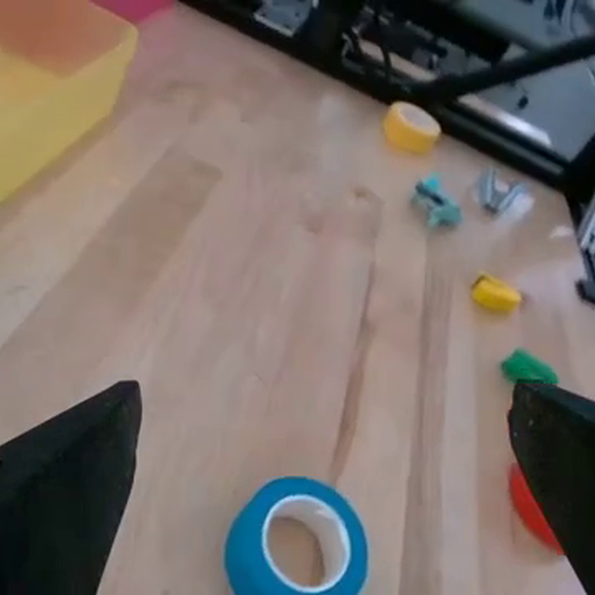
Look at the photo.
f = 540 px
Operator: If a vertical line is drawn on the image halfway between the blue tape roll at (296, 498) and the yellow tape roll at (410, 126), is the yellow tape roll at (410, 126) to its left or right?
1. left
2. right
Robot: 2.
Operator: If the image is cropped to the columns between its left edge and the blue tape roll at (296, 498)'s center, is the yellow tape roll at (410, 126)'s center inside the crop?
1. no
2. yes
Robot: 1.
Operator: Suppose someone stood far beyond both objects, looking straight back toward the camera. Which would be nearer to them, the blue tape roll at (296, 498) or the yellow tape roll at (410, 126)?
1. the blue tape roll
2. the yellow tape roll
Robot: 2.
